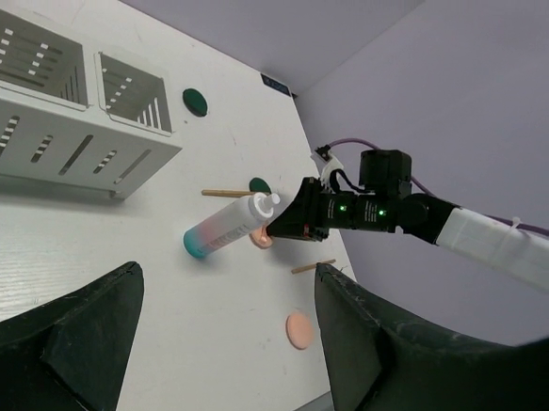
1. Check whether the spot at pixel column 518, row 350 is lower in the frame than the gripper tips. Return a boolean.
True
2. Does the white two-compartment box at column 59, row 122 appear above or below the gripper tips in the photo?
Above
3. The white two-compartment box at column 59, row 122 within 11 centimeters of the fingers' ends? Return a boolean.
False
